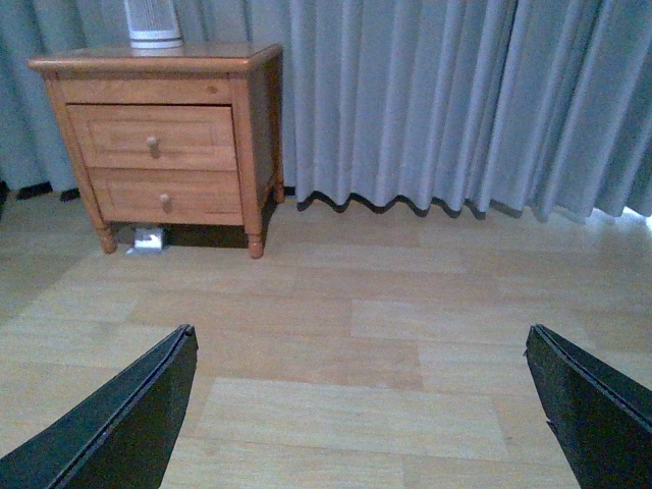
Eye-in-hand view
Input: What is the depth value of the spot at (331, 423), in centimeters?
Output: 68.2 cm
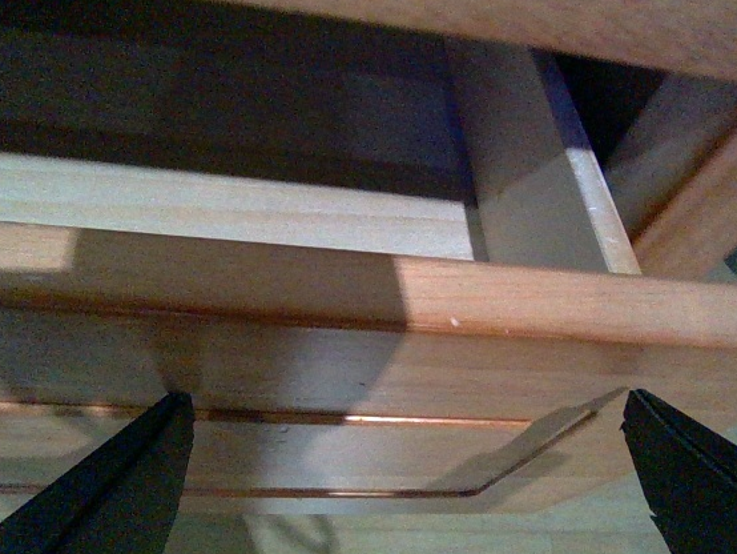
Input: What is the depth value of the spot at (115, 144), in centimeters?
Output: 23.4 cm
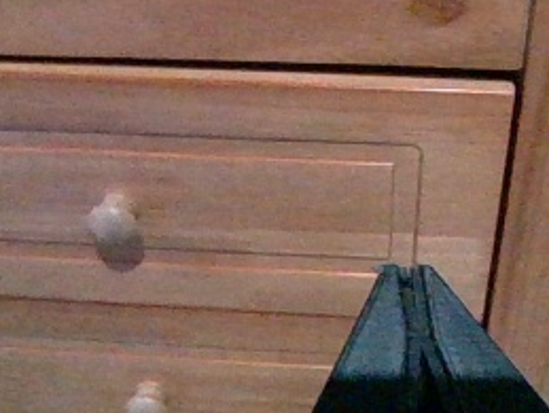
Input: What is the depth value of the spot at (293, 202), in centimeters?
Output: 42.7 cm
